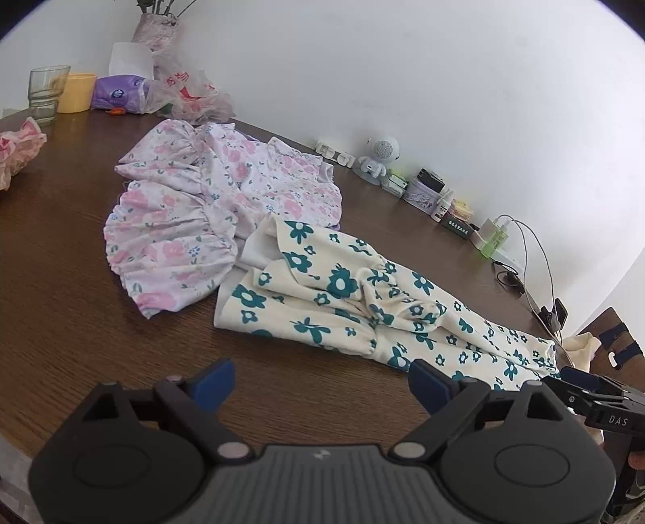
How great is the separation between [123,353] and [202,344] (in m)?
0.055

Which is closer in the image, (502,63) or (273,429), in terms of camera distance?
(273,429)

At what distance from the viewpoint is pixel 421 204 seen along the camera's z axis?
731mm

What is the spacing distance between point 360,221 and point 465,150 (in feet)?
1.590

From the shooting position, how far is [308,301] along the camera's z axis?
25.1cm

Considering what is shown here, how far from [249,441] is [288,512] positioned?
13.2 centimetres

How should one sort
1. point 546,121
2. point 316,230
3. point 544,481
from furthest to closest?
point 546,121
point 316,230
point 544,481

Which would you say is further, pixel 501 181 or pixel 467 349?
pixel 501 181

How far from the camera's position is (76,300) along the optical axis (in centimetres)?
15.9

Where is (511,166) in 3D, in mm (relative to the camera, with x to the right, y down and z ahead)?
(557, -370, 701)

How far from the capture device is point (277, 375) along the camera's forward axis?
0.660ft

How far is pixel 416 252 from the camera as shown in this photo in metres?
0.490

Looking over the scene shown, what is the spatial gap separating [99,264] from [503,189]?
3.147 feet

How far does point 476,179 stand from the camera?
74.5 centimetres

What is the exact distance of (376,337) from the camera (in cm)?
25.2

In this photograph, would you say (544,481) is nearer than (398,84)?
Yes

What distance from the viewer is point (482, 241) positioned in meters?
0.743

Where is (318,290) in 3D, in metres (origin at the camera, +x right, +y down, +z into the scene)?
(-0.003, -0.001, 0.249)

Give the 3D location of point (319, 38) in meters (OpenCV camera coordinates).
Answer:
(-0.007, -0.619, 0.540)

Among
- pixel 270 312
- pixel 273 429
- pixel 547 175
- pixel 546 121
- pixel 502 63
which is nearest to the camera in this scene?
pixel 273 429

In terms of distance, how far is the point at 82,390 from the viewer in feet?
0.407

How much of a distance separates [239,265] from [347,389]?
0.137 m

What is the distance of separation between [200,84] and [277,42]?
0.718 feet
